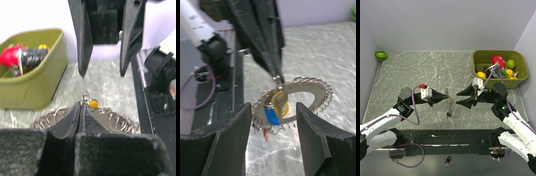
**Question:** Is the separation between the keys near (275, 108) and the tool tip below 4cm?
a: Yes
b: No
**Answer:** b

